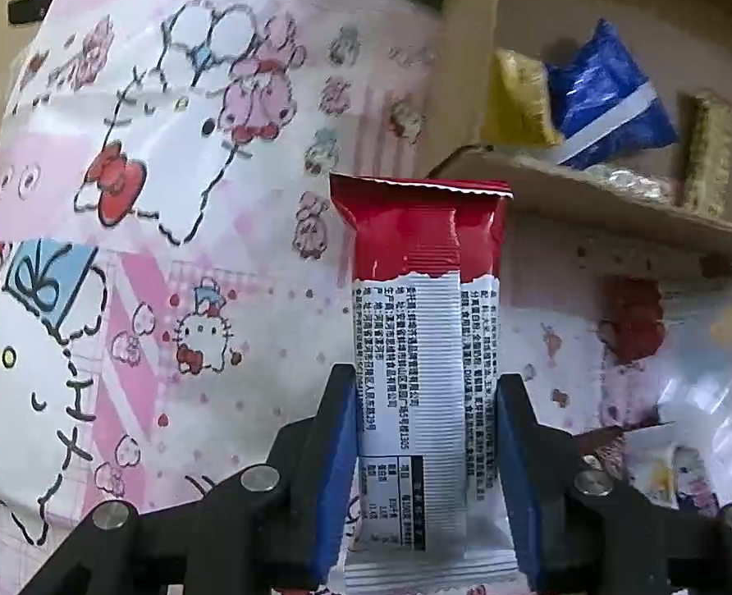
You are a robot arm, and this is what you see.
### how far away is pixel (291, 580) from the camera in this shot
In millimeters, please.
70 mm

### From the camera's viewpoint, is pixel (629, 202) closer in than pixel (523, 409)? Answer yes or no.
no

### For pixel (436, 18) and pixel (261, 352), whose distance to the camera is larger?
pixel (436, 18)

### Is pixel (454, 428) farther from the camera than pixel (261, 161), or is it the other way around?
pixel (261, 161)

